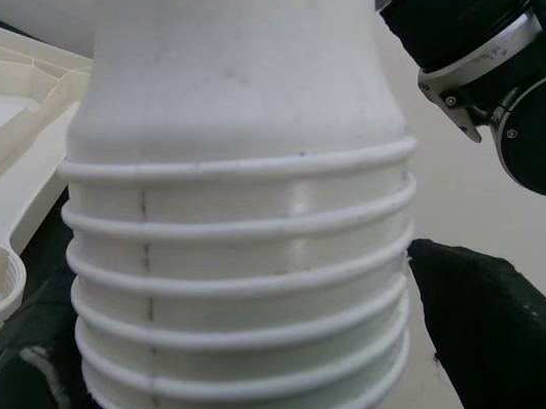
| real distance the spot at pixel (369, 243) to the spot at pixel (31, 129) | 39.6 cm |
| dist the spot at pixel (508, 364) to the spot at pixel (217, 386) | 4.7 cm |
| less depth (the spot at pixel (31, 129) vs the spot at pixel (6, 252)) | the spot at pixel (6, 252) |
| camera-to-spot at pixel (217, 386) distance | 6.2 cm |
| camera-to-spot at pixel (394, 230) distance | 6.7 cm |
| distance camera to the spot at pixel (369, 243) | 6.3 cm |
